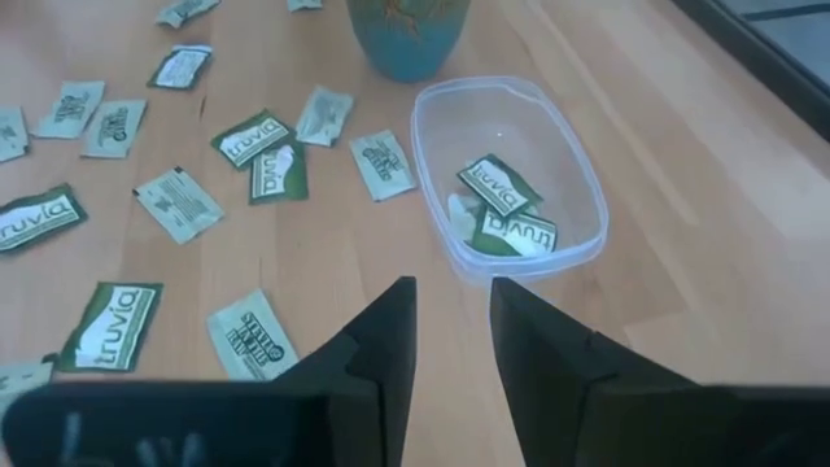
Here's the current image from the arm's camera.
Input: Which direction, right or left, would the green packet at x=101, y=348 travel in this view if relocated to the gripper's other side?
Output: Right.
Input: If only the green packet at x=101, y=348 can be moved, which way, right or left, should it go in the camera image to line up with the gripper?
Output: Right.
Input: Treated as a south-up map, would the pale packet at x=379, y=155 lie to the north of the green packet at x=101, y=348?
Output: No.
